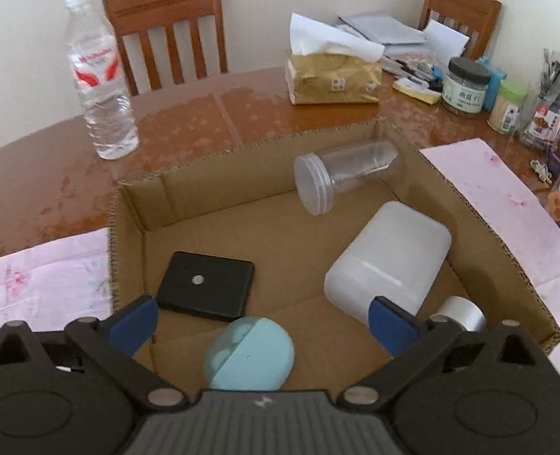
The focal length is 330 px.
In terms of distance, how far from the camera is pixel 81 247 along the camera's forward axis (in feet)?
0.928

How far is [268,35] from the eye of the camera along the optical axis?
1.095 m

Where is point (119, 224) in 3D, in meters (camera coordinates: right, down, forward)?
(-0.117, -0.002, 0.223)

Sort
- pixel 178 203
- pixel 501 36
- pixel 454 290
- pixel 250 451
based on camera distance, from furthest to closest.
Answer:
pixel 501 36 → pixel 178 203 → pixel 454 290 → pixel 250 451

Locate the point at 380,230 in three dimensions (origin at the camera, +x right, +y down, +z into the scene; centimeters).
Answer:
(6.9, 0.2, 22.0)

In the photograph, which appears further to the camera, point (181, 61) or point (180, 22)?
point (181, 61)

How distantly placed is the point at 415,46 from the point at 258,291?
43.51 inches

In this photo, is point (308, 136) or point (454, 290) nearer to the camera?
point (454, 290)

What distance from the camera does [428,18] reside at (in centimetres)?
111.0

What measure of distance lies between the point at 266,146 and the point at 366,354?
0.181 metres

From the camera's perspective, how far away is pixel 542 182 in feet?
1.152

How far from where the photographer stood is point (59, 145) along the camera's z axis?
1.355 feet

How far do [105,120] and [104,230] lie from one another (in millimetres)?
141

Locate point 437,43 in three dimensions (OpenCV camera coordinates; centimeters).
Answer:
(62.9, -71.4, 105.4)

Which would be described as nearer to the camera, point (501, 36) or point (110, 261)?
point (110, 261)

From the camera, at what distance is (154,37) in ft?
2.961

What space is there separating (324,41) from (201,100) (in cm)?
20.4

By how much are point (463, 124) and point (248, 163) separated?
0.354 meters

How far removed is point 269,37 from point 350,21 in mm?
322

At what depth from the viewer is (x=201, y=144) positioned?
0.395m

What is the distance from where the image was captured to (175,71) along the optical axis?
100.9cm

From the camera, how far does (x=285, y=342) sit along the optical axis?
0.195 m

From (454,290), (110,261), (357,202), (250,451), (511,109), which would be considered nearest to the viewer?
(250,451)
